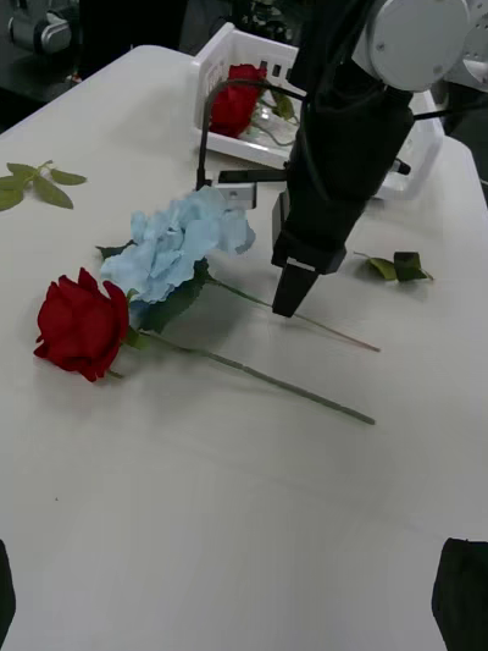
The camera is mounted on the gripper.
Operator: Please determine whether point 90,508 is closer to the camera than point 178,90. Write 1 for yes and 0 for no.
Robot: 1
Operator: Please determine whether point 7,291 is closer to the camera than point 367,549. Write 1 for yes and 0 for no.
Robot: 0
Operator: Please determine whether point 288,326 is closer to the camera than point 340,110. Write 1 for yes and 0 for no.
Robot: 0
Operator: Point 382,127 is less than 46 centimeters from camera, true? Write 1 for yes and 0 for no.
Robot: 1
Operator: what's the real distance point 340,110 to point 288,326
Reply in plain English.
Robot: The segment joining point 340,110 and point 288,326 has a length of 22 centimeters.
